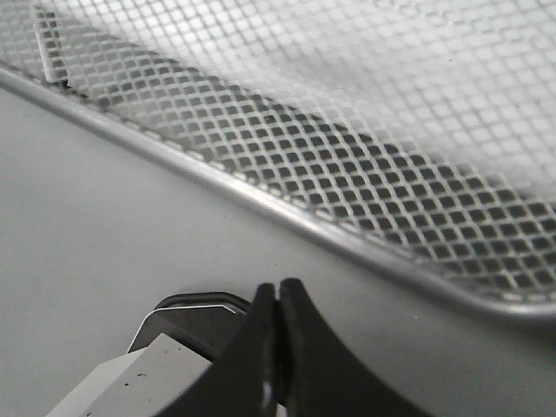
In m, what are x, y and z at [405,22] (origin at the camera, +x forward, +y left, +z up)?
(0.203, -0.061, 0.083)

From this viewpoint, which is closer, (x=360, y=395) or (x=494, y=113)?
(x=360, y=395)

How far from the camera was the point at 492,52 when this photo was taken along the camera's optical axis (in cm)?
19.3

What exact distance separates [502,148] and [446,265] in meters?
0.058

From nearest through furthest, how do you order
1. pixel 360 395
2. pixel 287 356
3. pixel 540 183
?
1. pixel 360 395
2. pixel 287 356
3. pixel 540 183

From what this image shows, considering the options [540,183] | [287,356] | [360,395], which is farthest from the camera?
[540,183]

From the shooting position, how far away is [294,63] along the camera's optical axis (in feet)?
0.690

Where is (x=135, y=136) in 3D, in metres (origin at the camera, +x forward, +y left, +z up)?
(0.233, 0.076, 0.033)

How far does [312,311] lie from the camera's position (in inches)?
3.75

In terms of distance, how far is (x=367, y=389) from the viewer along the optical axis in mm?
66

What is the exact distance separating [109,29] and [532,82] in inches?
8.40

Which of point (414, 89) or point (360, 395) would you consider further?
point (414, 89)

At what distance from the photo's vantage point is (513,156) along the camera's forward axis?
185 millimetres

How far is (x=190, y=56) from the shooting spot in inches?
8.87

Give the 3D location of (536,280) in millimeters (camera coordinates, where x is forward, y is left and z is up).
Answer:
(189, -114, -36)

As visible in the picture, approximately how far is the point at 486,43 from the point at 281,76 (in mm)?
93

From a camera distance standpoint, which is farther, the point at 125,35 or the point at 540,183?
the point at 125,35

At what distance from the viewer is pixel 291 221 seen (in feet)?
0.711

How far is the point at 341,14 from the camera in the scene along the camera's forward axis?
0.687 ft

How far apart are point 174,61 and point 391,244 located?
5.87 inches

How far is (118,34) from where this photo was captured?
0.236 m

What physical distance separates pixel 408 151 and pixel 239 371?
151 millimetres
